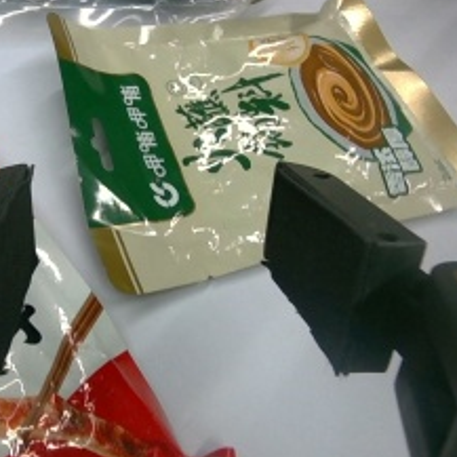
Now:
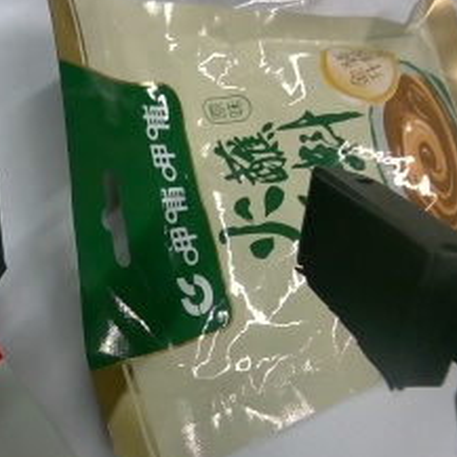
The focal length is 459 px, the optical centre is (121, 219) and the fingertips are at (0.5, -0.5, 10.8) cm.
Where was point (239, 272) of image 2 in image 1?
[198, 182]
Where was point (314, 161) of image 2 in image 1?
[250, 109]
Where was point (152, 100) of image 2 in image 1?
[127, 83]
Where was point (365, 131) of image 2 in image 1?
[286, 84]
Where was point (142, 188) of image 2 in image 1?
[121, 131]
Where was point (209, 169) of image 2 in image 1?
[173, 122]
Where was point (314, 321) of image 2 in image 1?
[256, 211]
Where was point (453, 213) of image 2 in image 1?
[368, 130]
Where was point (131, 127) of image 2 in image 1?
[112, 98]
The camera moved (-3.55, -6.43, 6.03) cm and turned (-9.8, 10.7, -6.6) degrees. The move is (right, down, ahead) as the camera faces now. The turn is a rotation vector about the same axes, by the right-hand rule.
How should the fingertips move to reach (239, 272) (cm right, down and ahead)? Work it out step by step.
Match in image 1: (198, 182)
Lens distortion: small
Without the rotation = (198, 182) rotated by (9.8, -10.7, 6.6) degrees = (121, 107)
Disparity in y = 107 - 272 = -165 px
Pixels from centre = 107 - 219 = -112 px
Depth = (focal length · move down - pixels from centre · move ahead) / disparity = (459 · (-6.43) - (-112) · 6.03) / (-165) = (-2951.37 - (-675.36)) / (-165) = -2276.01 / (-165) = 13.8 cm
Right of the camera = (x - centre x) · depth / focal length = (239 - 121) · 13.8 / 459 = 3.5 cm
Down from the camera = (y - centre y) · depth / focal length = (272 - 219) · 13.8 / 459 = 1.6 cm
From the fingertips = (right, down, depth) - fingertips = (3.5, 1.6, 13.8) - (0.5, -0.5, 10.8) = (3.0, 2.1, 3.0) cm
Between the fingers? no
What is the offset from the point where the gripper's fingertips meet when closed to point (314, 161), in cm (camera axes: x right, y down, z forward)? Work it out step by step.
Match in image 1: (250, 109)
Lens distortion: small
Without the rotation = (250, 109) rotated by (9.8, -10.7, 6.6) degrees = (182, 39)
Disparity in x = 182 - 314 = -132 px
Pixels from centre = 182 - 121 = 61 px
Depth = (focal length · move right - pixels from centre · move ahead) / disparity = (459 · (-3.55) - 61 · 6.03) / (-132) = (-1629.45 - 367.83) / (-132) = -1997.28 / (-132) = 15.1 cm
Right of the camera = (x - centre x) · depth / focal length = (314 - 121) · 15.1 / 459 = 6.3 cm
Down from the camera = (y - centre y) · depth / focal length = (161 - 219) · 15.1 / 459 = -1.9 cm
From the fingertips = (right, down, depth) - fingertips = (6.3, -1.9, 15.1) - (0.5, -0.5, 10.8) = (5.8, -1.4, 4.3) cm
Between the fingers? no
